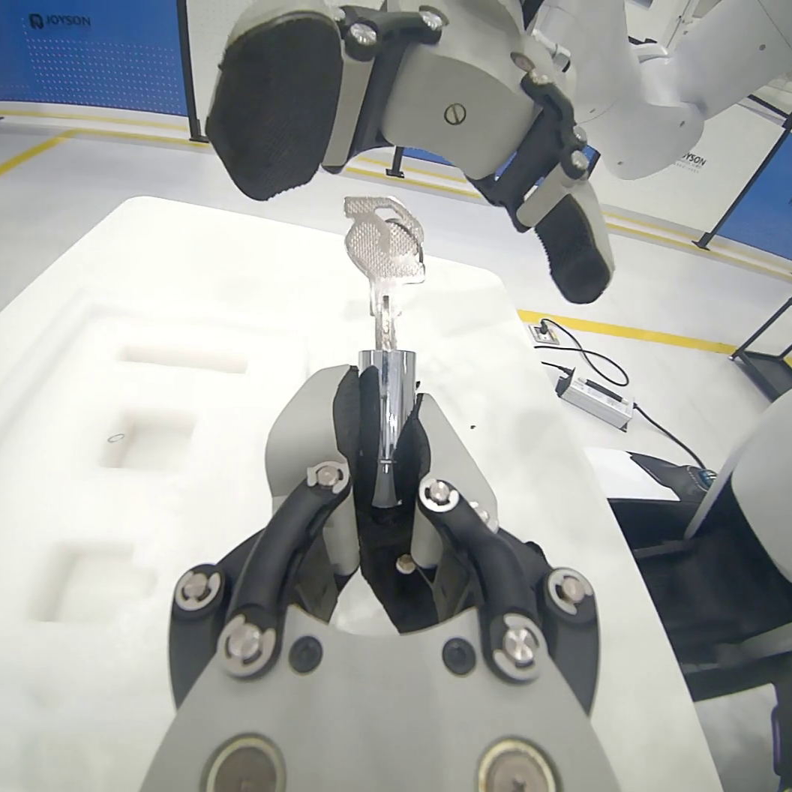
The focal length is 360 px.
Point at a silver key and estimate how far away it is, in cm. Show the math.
Location: (385, 251)
Edge pixels: (382, 197), (389, 350)
Span in pixels = sqrt((389 - 382)^2 + (350 - 197)^2) = 153 px
Physical span: about 5.3 cm
Distance from the camera = focal length * physical span / span in pixels = 360 * 5.3 / 153 = 12.5 cm
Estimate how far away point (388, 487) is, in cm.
11.3
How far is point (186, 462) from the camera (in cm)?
24.5
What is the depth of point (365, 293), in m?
0.484
